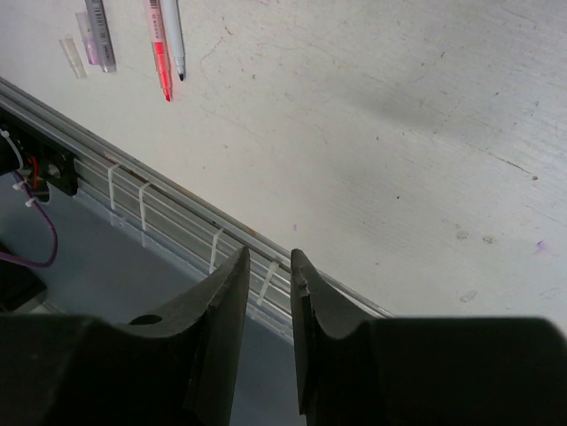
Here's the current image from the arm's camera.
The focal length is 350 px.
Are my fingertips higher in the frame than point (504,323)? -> Yes
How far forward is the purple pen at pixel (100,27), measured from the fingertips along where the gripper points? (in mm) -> 210 millimeters
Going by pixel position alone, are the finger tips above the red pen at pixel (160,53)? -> No
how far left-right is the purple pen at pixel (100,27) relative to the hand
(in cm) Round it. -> Left by 14 centimeters
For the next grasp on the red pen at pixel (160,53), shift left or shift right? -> Left
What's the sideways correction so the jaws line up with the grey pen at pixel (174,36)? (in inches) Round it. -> Left by 3 inches
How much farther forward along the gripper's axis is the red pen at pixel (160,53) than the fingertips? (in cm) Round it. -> 18 centimeters
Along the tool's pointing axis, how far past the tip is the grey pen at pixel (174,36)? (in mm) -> 178 millimeters
